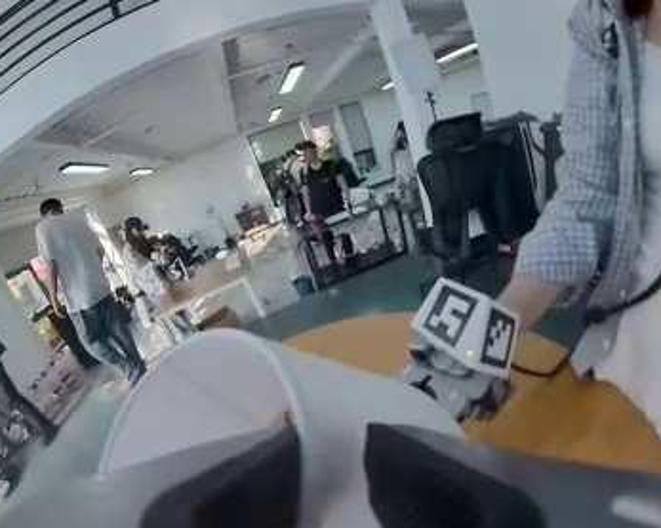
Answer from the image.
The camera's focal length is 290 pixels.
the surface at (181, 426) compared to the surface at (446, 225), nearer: surface at (181, 426)
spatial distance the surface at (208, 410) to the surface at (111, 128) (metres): 4.0
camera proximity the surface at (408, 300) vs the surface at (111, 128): surface at (408, 300)
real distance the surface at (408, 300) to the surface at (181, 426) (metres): 2.0
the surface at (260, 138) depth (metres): 4.9
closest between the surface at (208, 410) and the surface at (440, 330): surface at (208, 410)
